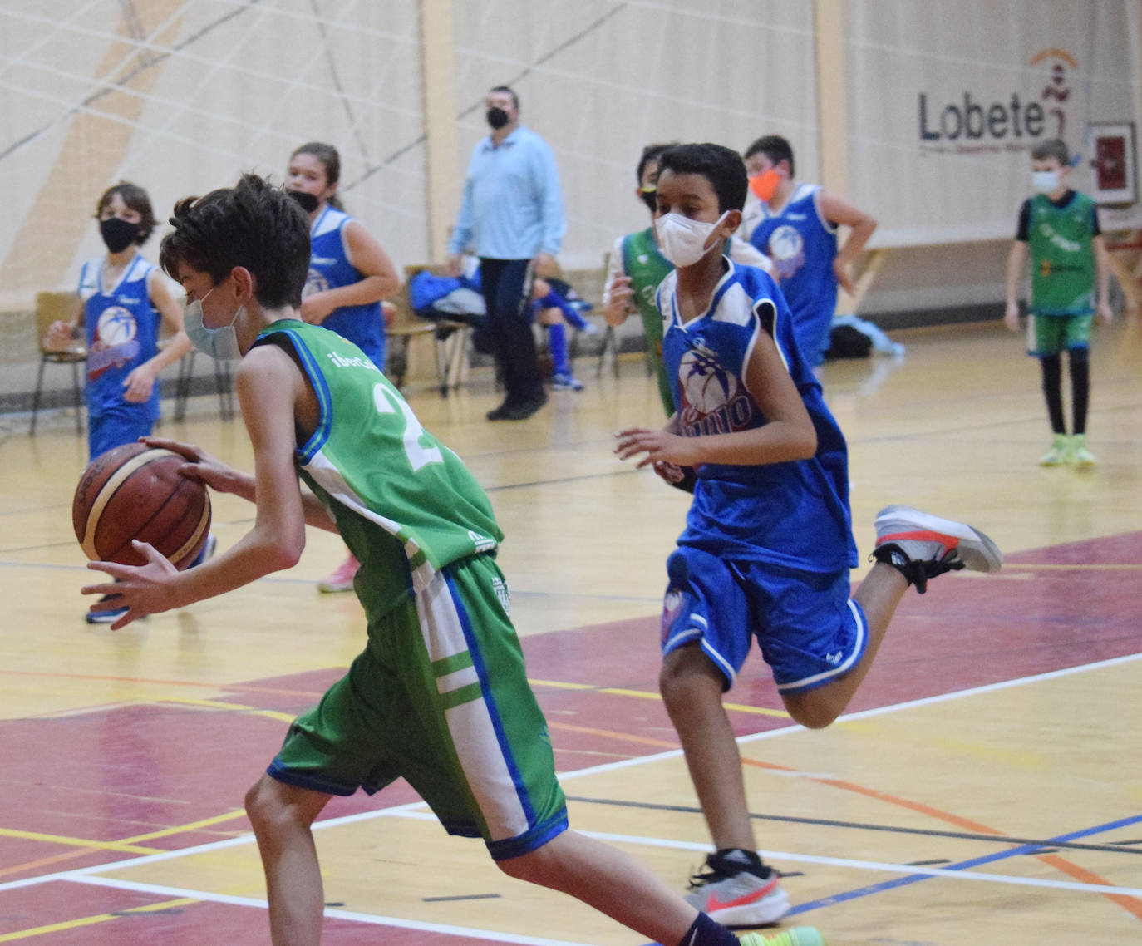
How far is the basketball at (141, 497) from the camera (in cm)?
652.8
